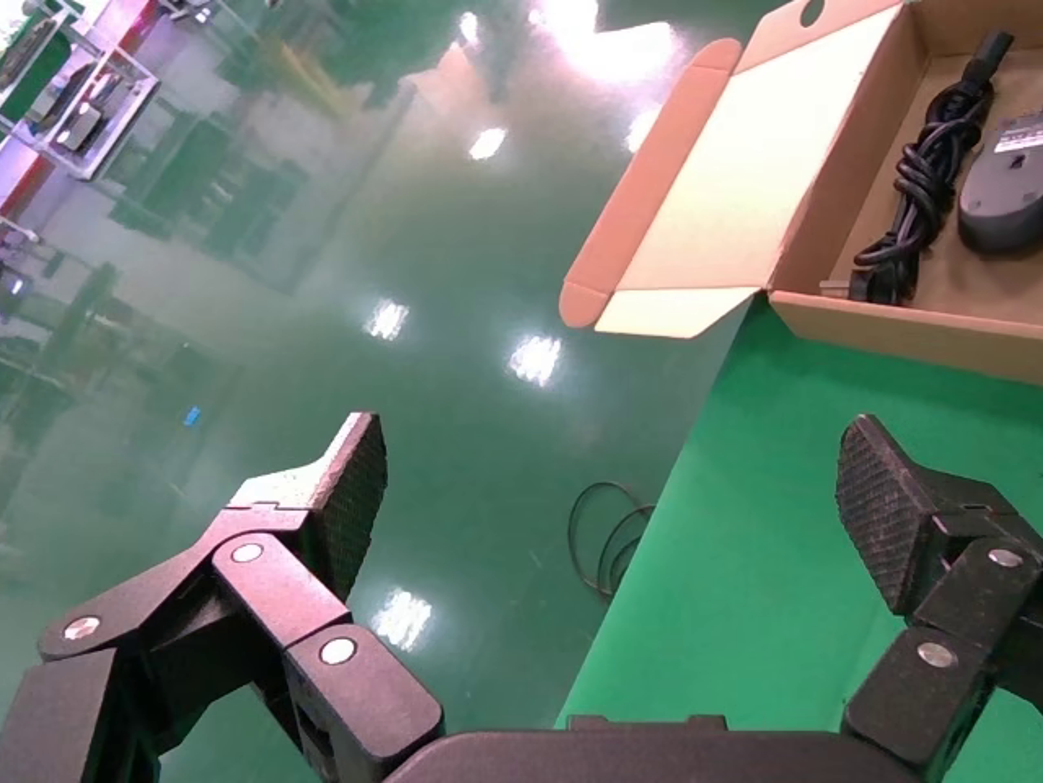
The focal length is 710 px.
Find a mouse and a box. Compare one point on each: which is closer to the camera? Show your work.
Mouse: pixel (1025, 188), depth ≈ 39.2 cm
Box: pixel (756, 196), depth ≈ 50.3 cm
Compare the depths: 39.2 < 50.3
Answer: mouse
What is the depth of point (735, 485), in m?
0.462
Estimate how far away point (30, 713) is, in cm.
7.8
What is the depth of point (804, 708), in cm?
38.7
